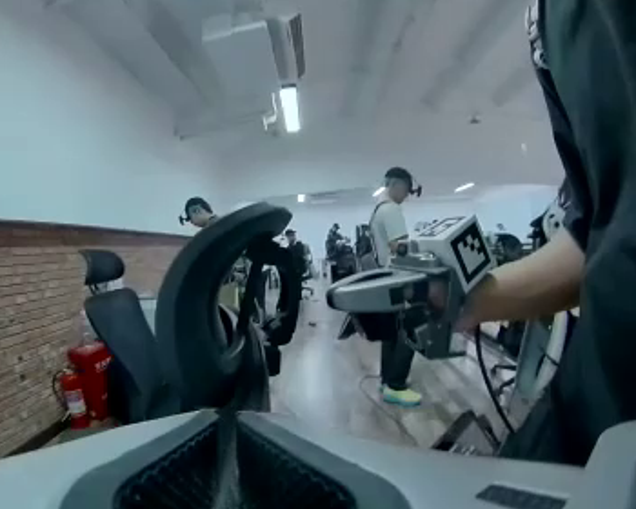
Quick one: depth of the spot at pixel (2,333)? 82.2 centimeters
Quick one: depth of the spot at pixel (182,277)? 16.5 centimeters
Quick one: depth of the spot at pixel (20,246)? 102.5 centimeters
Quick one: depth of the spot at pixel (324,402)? 191.8 centimeters
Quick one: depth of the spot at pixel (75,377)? 122.2 centimeters
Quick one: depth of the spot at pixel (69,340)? 133.6 centimeters
